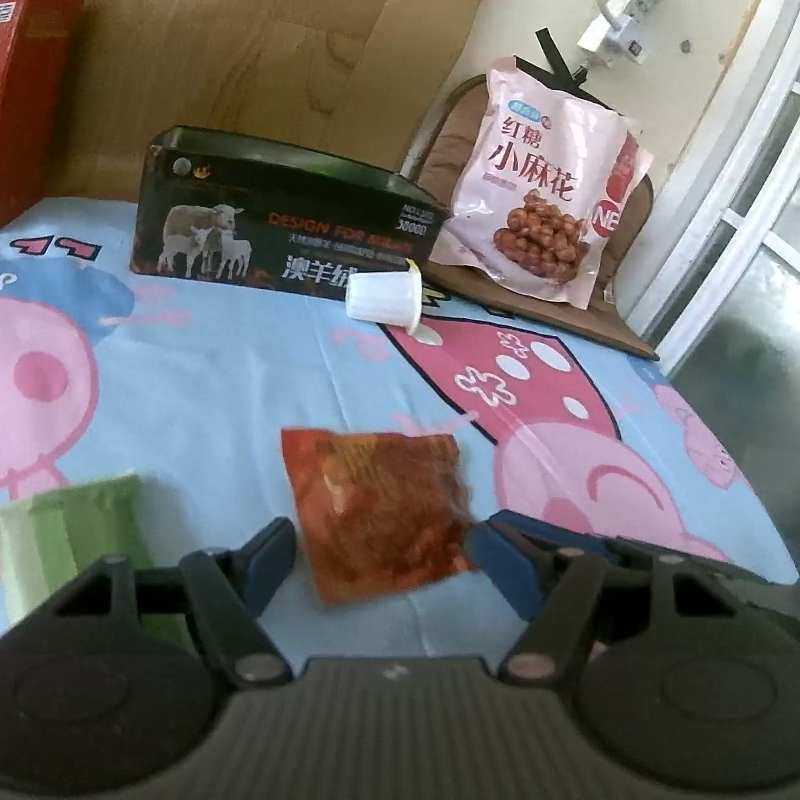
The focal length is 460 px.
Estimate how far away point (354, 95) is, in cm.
35.5
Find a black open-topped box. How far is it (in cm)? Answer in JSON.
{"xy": [285, 240], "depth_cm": 26.7}
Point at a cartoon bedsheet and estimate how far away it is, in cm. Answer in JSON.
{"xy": [212, 370], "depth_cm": 21.0}
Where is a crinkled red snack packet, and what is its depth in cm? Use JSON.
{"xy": [378, 511], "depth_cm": 16.9}
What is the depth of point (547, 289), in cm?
46.9
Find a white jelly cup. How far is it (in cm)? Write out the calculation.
Pixel: (384, 296)
Opposite edges: (345, 288), (423, 299)
Size in the image = √((423 - 345)² + (299 - 288)²) = 79 px
True size ≈ 5.0 cm
Distance from the camera = focal length · true size / size in the image = 460 · 5.0 / 79 = 29.1 cm
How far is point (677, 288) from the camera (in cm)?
58.8
